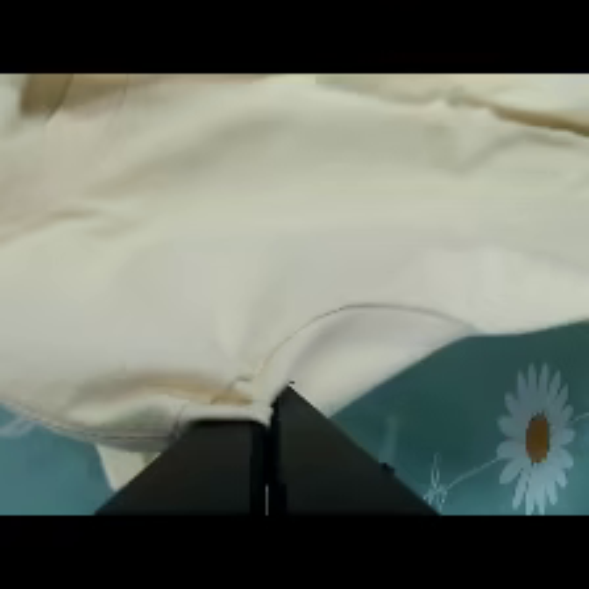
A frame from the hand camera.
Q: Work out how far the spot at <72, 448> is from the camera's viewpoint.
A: 27.4 cm
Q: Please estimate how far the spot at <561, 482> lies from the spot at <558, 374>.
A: 9.0 cm
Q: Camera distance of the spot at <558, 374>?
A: 52.7 cm
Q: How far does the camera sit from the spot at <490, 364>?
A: 46.8 cm
